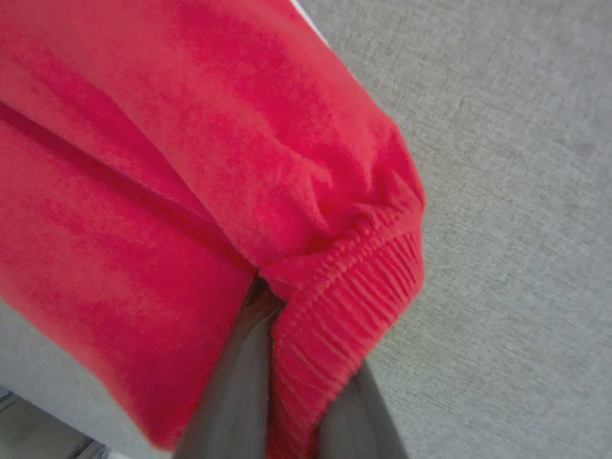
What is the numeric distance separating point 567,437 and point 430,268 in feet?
0.30

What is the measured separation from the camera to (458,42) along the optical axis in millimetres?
110

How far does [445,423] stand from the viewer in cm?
13.1

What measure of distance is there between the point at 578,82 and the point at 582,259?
62mm

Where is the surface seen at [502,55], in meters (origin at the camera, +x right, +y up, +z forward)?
(0.067, 0.059, 0.110)

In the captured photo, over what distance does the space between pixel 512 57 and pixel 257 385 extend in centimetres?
12.9

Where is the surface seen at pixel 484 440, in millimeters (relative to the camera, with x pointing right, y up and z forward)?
(72, -86, 132)

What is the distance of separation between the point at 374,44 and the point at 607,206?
0.10 meters

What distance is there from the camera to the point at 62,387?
0.15 metres

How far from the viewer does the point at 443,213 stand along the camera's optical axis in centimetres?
11.7

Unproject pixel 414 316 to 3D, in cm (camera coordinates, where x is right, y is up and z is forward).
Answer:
(4.1, -3.3, 12.3)

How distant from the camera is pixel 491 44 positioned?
0.11m

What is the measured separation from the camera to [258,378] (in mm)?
64

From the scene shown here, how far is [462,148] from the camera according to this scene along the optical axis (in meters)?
0.11

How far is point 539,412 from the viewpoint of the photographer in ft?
0.42

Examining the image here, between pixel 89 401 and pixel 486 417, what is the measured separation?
182mm

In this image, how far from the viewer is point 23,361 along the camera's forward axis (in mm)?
146
